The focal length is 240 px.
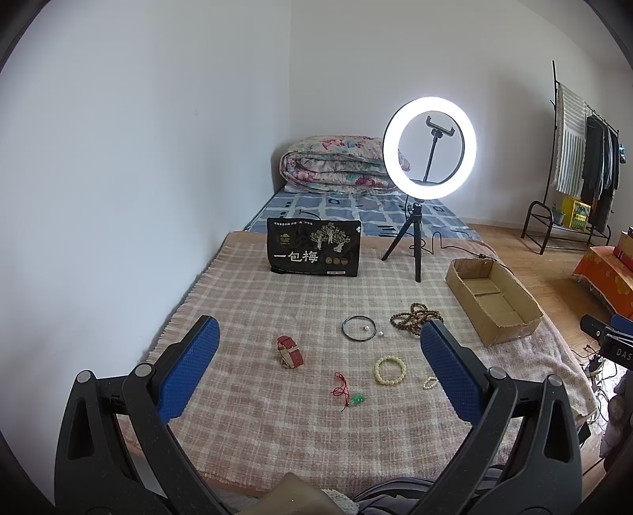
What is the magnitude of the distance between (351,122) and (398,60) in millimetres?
651

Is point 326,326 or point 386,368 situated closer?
point 386,368

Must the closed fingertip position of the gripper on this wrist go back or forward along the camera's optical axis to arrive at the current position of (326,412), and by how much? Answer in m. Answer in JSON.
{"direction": "forward", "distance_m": 0.185}

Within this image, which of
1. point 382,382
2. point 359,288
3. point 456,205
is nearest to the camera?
point 382,382

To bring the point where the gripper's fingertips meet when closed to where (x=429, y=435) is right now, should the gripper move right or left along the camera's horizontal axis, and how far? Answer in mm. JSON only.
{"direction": "right", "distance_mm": 168}

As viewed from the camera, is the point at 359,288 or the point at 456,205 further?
the point at 456,205

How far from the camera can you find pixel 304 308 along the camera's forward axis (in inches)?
20.71

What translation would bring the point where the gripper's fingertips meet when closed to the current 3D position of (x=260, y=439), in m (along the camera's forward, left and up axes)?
(0.138, 0.082, -0.239)

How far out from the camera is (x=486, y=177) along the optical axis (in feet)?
5.543

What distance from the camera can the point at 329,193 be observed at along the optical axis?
1388 millimetres

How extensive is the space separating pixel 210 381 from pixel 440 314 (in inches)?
19.44

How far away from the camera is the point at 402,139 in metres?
1.655

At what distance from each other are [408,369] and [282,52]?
1.755 meters

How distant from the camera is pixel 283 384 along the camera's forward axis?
0.360 meters

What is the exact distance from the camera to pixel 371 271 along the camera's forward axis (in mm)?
660

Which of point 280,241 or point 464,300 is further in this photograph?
point 280,241

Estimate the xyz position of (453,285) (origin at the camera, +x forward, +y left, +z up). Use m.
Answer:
(0.549, -0.347, -0.089)

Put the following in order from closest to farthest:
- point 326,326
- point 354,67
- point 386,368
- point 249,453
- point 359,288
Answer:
point 249,453
point 386,368
point 326,326
point 359,288
point 354,67

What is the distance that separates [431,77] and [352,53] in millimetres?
616

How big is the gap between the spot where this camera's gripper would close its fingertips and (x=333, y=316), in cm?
39.4

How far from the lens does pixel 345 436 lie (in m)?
0.277

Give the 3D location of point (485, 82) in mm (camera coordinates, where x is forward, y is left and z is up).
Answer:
(1278, -1374, 1367)

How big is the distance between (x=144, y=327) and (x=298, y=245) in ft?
1.379

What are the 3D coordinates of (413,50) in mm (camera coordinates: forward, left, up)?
(1263, -723, 1501)

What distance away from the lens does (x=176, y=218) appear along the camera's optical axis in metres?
0.511

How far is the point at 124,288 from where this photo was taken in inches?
13.53

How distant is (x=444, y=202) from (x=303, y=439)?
2040 mm
